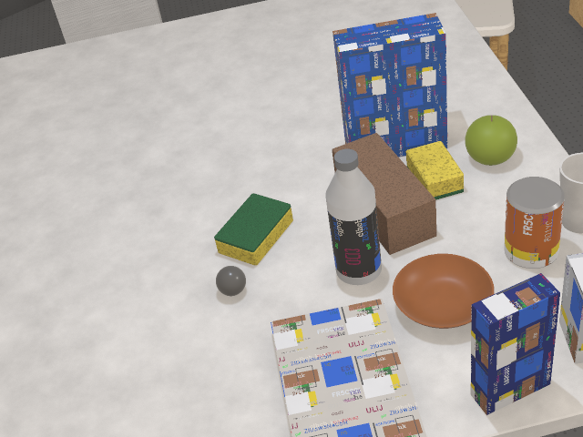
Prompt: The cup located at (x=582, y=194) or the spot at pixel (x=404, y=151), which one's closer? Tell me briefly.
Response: Looks like the cup located at (x=582, y=194).

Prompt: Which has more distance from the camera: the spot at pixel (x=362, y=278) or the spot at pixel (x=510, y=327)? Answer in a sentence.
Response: The spot at pixel (x=362, y=278) is further.

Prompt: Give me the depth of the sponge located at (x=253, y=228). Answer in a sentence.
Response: It's 1.29 m away.

